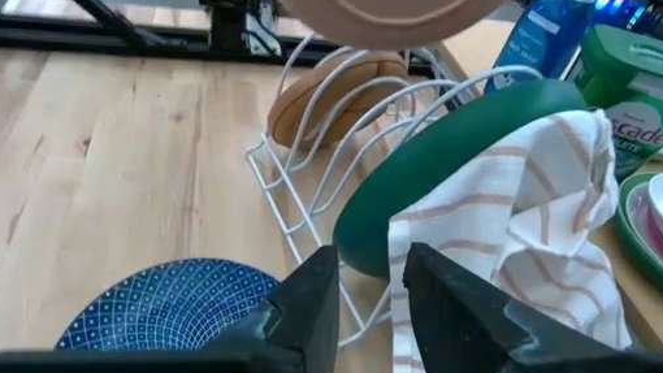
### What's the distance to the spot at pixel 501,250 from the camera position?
About 28.3 centimeters.

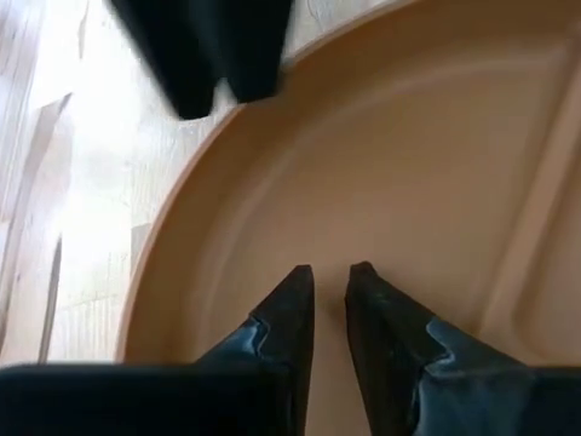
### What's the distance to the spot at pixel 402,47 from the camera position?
About 12.1 centimeters.

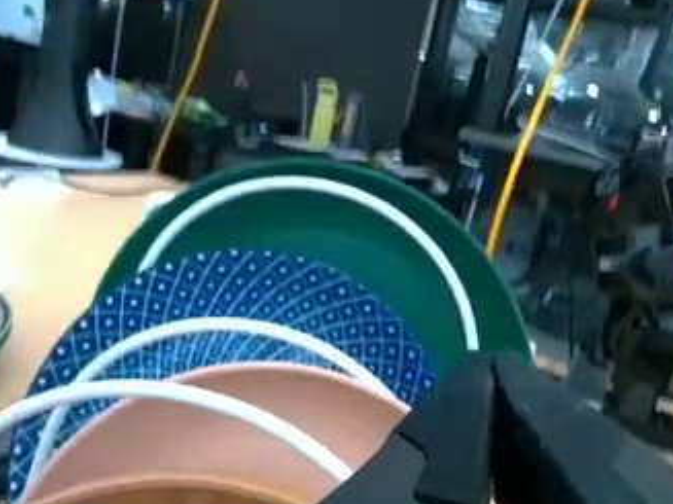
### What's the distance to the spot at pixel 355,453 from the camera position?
About 25.0 centimeters.

